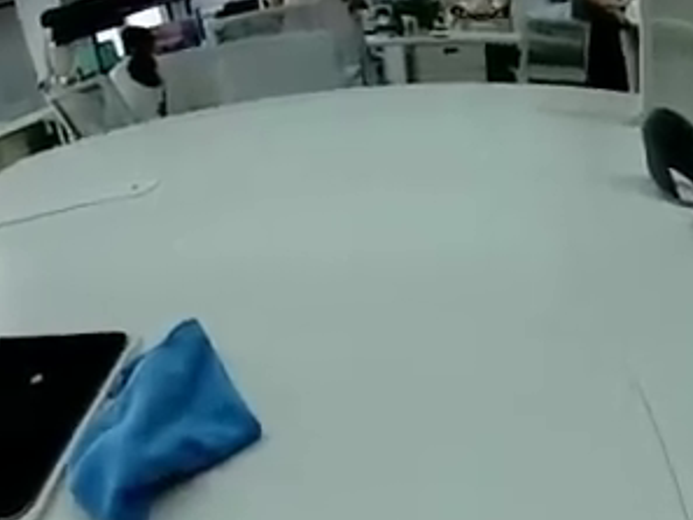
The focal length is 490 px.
From the camera's viewpoint, the closer of the spot at pixel <456, 24> and the spot at pixel <180, 222> is the spot at pixel <180, 222>.
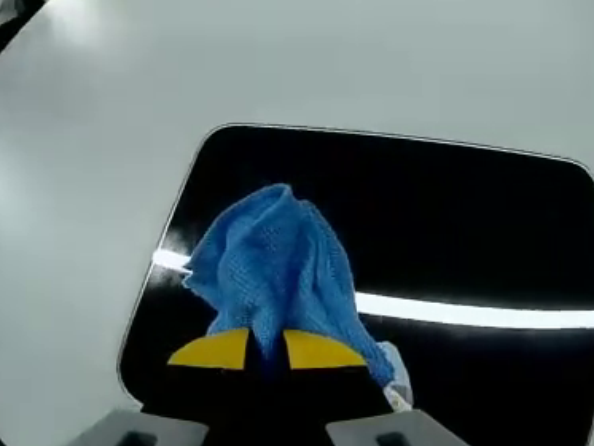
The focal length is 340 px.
From the camera's viewpoint, the closer of the spot at pixel <155, 117> and the spot at pixel <121, 400> is the spot at pixel <121, 400>.
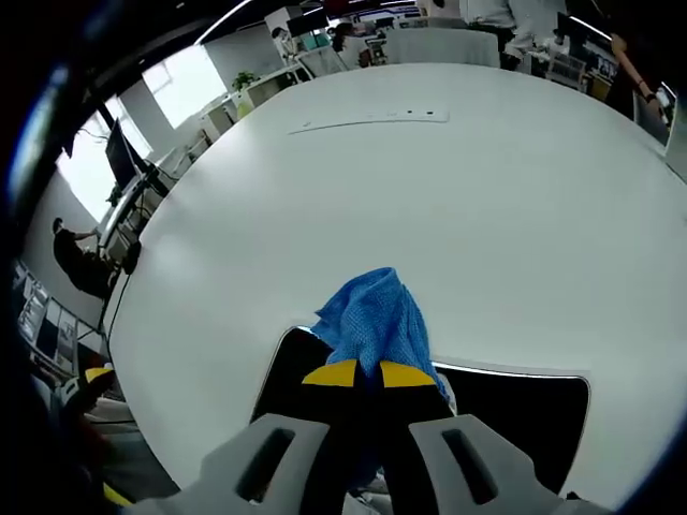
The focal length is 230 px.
From the camera's viewpoint, the closer of the spot at pixel <306, 175> and the spot at pixel <258, 346> is the spot at pixel <258, 346>.
